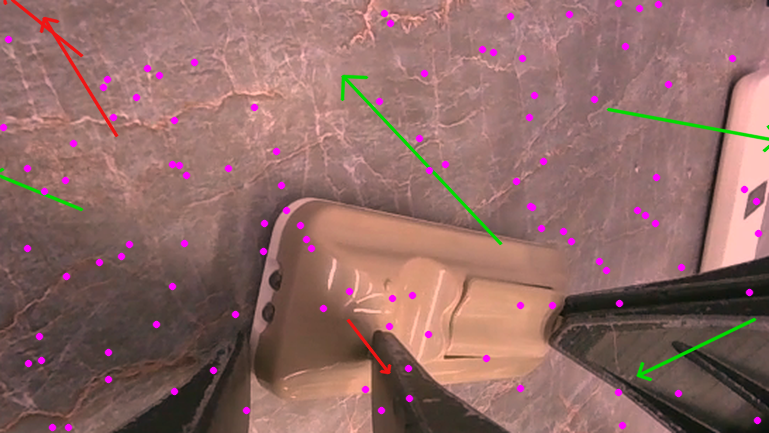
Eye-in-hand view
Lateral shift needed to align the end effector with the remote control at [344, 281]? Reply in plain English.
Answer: The left/right gap between the gripper fingers and the remote control at [344, 281] measures 0.008 m right.
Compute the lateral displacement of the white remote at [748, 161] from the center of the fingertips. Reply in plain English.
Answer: Relative to the jaws, the side-to-side position of the white remote at [748, 161] is 0.249 m right.
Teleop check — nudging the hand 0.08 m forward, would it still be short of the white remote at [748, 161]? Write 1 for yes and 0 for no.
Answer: 1
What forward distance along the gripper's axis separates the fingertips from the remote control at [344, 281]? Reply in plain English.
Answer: Projected onto the approach axis, the distance from the fingertips to the remote control at [344, 281] comes to 0.009 m.
